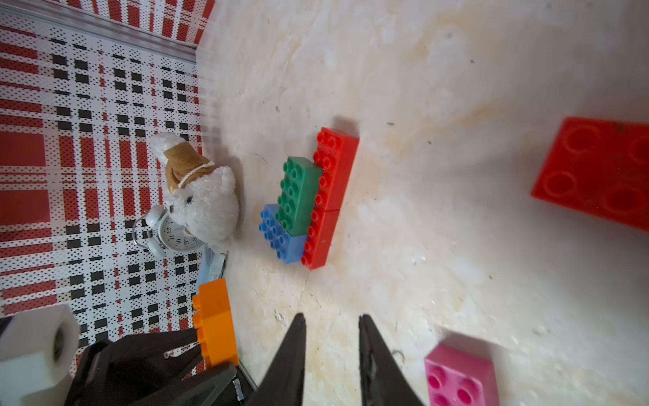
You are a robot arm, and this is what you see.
Tell me whether the jaws would still fall short of the blue brick @ x=287, y=244 once pushed 2 inches along their axis. Yes.
Tell me whether the jaws would still fall short of the green brick @ x=303, y=174 once pushed 9 inches along their axis. No.
Left or right of the gripper: the blue brick @ x=287, y=244? Left.
What's the approach distance from the fingertips to the pink square? Approx. 0.3 inches.
gripper has to go right for the pink square? Yes.
Would you say the green brick @ x=303, y=174 is left or right of the gripper? Left.
